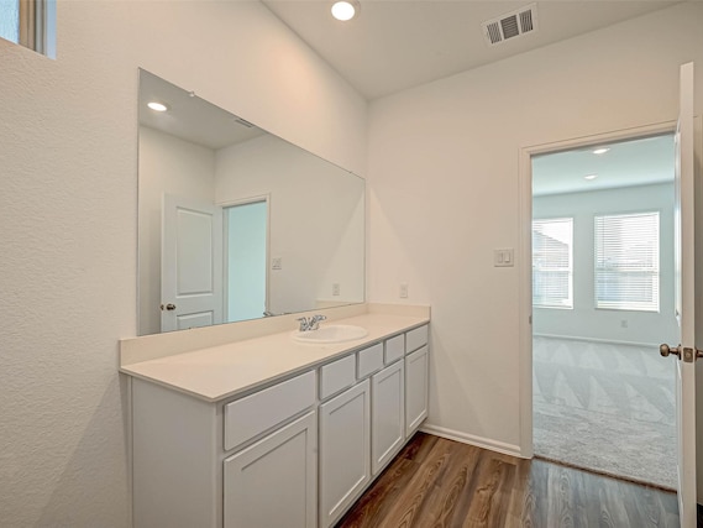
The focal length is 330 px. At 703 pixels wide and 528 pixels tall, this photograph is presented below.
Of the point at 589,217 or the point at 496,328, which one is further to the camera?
the point at 589,217

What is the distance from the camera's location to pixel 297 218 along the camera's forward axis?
2.23m

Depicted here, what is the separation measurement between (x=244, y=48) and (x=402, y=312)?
198 cm

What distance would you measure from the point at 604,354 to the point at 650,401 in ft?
6.13

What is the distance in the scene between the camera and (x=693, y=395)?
1.21 m

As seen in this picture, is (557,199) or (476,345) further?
(557,199)

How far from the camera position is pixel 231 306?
1.75 metres

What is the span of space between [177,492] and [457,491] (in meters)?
1.43

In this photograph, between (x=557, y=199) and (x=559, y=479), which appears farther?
(x=557, y=199)

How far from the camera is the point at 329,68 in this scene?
2369 millimetres

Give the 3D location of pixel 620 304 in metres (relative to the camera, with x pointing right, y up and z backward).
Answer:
(4.38, -0.66, -5.25)

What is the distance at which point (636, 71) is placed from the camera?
1830 mm

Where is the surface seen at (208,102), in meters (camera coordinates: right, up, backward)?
(-0.68, 0.77, -1.59)

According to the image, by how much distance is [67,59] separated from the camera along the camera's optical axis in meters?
1.15

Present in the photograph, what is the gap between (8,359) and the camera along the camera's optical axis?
104 cm

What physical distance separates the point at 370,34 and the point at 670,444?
132 inches

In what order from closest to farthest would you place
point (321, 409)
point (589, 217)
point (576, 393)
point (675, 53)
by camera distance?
1. point (321, 409)
2. point (675, 53)
3. point (576, 393)
4. point (589, 217)

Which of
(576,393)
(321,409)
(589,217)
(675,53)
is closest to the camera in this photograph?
(321,409)

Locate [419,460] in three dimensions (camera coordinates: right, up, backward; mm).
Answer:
(438, -1257, -2105)

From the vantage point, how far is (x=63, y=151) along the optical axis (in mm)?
1149

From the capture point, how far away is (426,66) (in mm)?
2329

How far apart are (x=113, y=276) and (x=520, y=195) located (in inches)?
88.6

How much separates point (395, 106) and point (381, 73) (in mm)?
313
